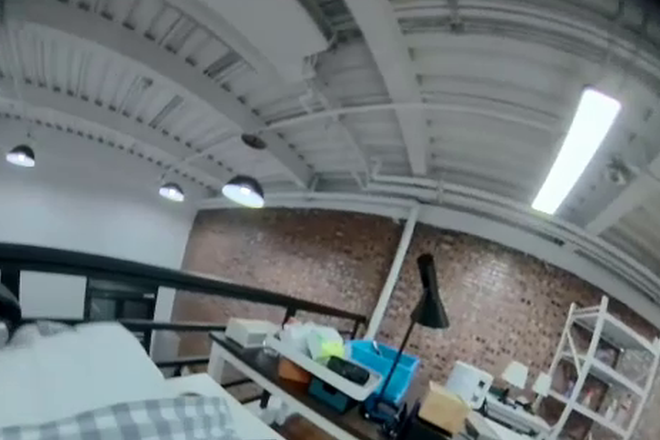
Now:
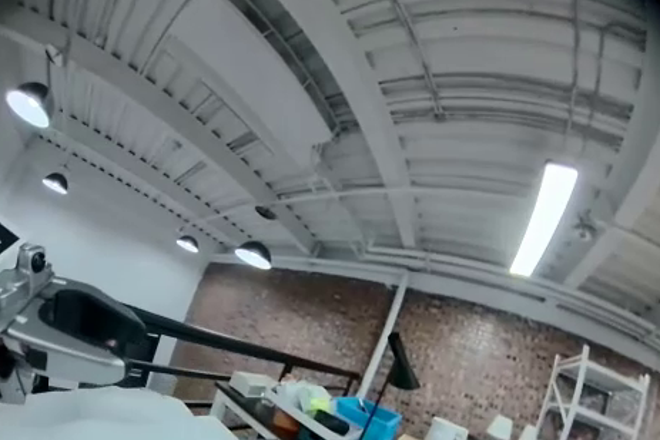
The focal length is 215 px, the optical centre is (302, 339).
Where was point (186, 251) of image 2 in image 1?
[170, 201]
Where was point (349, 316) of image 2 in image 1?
[354, 255]
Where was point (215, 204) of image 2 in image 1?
[197, 143]
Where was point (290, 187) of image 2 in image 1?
[280, 111]
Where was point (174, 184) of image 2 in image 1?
[149, 128]
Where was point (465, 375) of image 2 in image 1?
[477, 317]
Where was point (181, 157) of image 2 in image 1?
[154, 96]
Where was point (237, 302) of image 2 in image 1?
[231, 249]
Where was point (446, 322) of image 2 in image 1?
[459, 260]
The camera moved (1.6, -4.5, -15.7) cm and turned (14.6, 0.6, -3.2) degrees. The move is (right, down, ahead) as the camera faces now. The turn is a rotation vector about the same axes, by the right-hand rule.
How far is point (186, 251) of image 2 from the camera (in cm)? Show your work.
In image 1: (170, 201)
Lens distortion: too large to triangulate
Estimated depth ~ 544.3 cm
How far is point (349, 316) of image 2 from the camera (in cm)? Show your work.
In image 1: (354, 255)
Lens distortion: small
Without the rotation = (354, 255) rotated by (-14.6, -0.6, 3.2) degrees = (351, 316)
Disparity in x = 351 - 349 = 2 px, too small to triangulate
Estimated depth ~ 321.3 cm
